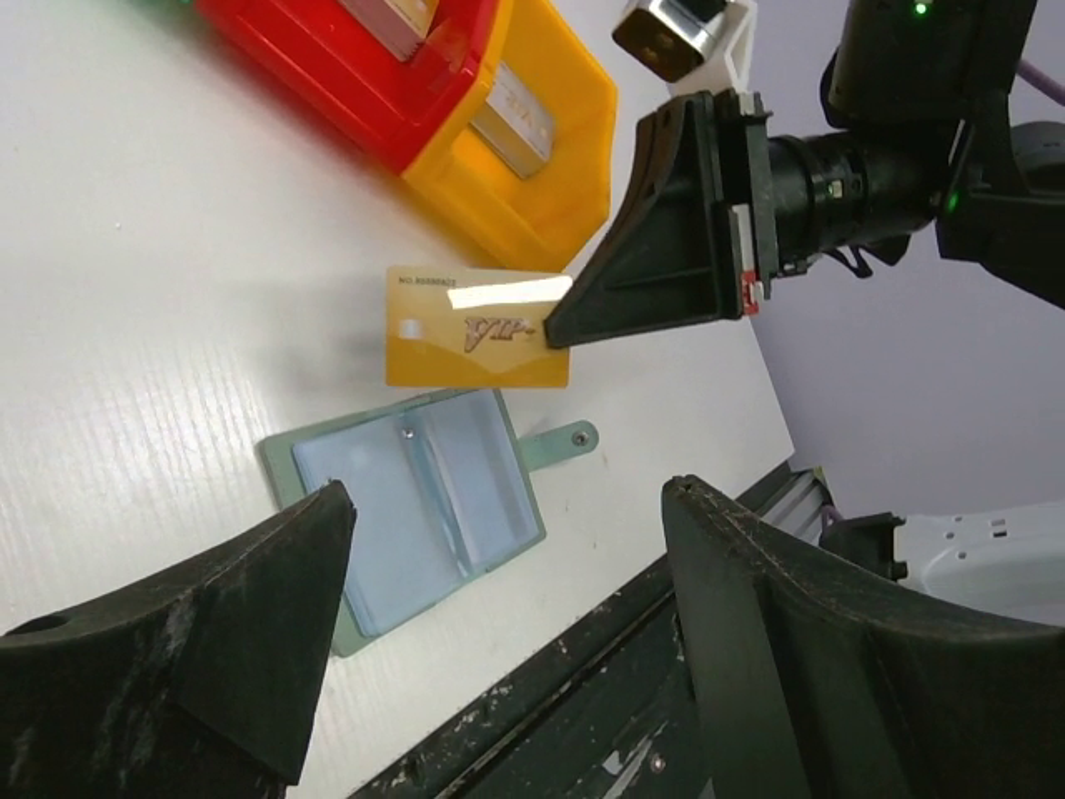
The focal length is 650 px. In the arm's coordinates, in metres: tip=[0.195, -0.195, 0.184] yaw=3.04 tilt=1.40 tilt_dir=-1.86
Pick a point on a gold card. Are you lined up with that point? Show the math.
Gold card: at (463, 325)
Spot straight below the gripper: (202, 582)
Gap right in the image ≈ 0.060 m
Gap up in the image ≈ 0.113 m
Image right, in the arm's axes = (cos(yaw), sin(yaw)) = (cos(3.04), sin(3.04)) = (-0.995, 0.101)
Image up, in the arm's axes = (-sin(yaw), cos(yaw)) = (-0.101, -0.995)
Move = gap right × image right + gap up × image up = 0.060 × (-0.995, 0.101) + 0.113 × (-0.101, -0.995) = (-0.071, -0.106) m
Target = tip + move = (0.195, -0.195) + (-0.071, -0.106) = (0.124, -0.301) m
Distance to move = √((-0.071)² + (-0.106)²) = 0.128 m
Lined up (within 0.02 m)? 0.128 ≥ 0.02, so no
